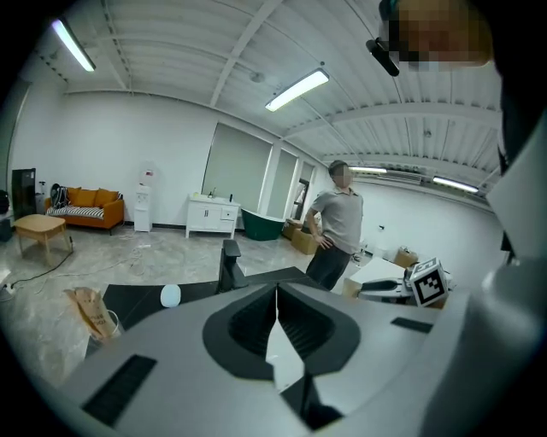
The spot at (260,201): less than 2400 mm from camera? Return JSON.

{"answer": false}

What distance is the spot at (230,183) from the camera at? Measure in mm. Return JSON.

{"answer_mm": 2983}

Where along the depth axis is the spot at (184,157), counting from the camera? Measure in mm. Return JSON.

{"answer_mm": 2199}

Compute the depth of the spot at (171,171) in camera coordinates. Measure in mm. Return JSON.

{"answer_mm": 2129}

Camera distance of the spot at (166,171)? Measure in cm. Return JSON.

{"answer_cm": 206.7}

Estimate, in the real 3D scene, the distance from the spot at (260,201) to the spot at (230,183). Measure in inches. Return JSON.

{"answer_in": 38.3}

